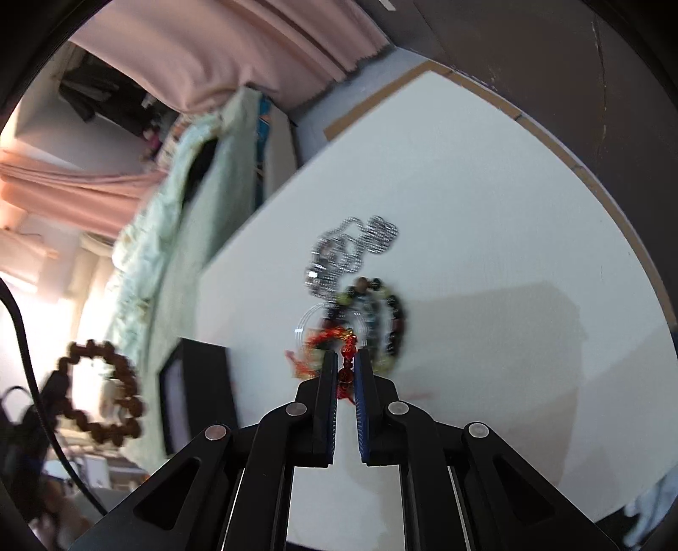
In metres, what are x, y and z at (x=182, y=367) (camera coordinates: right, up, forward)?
(-0.158, -0.075, 0.215)

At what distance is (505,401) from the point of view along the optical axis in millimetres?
98

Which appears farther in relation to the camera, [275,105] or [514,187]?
[275,105]

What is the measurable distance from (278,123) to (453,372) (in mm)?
1389

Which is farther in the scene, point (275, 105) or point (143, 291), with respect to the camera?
point (275, 105)

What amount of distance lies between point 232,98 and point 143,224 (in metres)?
0.859

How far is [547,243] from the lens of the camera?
0.100 metres

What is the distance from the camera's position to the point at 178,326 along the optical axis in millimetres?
418

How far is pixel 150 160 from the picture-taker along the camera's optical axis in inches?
61.39

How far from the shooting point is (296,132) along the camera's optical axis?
4.420ft

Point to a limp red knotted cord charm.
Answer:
(345, 369)

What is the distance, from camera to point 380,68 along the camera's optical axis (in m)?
1.050

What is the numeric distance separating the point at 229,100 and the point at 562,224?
162.4 centimetres

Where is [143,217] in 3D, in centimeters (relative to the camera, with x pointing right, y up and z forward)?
(-112.8, 42.1, 111.3)

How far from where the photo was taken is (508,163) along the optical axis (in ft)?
0.399

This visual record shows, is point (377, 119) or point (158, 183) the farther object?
point (158, 183)

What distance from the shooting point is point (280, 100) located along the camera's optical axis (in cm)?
122.3

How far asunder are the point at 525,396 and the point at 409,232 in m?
0.119
